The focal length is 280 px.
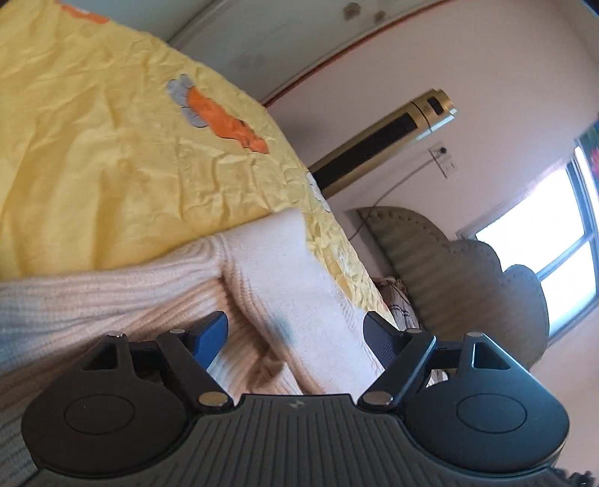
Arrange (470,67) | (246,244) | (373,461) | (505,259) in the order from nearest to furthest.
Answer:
(373,461) < (246,244) < (470,67) < (505,259)

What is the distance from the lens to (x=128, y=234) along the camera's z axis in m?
0.134

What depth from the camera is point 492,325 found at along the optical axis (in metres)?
1.270

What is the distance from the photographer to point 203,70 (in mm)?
384

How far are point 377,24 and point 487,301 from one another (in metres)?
1.552

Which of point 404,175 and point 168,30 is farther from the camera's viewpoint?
point 404,175

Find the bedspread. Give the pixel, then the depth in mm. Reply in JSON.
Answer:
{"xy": [112, 150], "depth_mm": 147}

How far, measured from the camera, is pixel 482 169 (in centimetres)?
117.1

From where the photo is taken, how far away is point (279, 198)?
38.2 cm

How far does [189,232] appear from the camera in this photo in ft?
0.601

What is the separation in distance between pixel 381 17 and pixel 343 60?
0.317 metres

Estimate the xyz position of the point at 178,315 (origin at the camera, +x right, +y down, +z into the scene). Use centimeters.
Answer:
(-5.7, 3.2, 12.8)

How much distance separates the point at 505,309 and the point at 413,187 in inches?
34.65

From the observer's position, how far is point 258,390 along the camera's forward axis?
0.479 feet

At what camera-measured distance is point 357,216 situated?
135.4 centimetres

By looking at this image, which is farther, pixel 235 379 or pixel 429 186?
pixel 429 186

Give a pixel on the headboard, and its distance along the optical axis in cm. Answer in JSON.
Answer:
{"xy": [468, 285], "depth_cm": 127.2}

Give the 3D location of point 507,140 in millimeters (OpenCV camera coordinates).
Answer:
(1109, -575, 1079)

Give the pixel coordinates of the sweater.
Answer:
(285, 285)

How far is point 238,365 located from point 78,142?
16.2 cm
